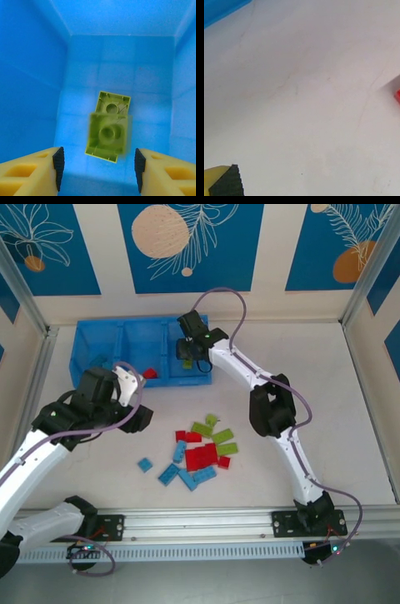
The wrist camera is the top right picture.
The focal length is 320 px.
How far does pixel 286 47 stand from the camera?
13.67 inches

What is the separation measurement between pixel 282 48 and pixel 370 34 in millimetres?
97

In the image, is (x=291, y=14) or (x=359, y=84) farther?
(x=291, y=14)

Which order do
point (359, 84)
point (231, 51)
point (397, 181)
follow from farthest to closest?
point (231, 51)
point (359, 84)
point (397, 181)

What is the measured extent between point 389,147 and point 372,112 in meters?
0.038

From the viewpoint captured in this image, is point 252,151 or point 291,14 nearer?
point 252,151

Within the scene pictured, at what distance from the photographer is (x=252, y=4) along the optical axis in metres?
0.362

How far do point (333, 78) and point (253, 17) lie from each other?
0.115m

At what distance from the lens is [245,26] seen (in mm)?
357

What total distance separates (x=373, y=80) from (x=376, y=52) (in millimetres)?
32

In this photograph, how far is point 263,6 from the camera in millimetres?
359

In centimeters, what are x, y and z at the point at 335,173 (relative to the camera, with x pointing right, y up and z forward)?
(3.3, -7.4, 31.7)

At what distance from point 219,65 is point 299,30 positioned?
93 millimetres

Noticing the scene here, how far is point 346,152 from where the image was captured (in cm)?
31.9

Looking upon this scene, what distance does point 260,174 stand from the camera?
0.326 metres

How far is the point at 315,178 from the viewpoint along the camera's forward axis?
0.319 m

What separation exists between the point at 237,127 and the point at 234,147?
20 millimetres

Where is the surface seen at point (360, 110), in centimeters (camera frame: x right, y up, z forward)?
(6.1, -1.3, 32.5)

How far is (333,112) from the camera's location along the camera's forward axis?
12.92 inches

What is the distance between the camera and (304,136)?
32.7cm

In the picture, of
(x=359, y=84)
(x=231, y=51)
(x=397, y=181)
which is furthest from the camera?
(x=231, y=51)

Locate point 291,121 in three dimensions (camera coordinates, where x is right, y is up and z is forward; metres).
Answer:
(-0.009, -0.023, 0.332)

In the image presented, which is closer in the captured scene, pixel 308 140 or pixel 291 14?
pixel 308 140
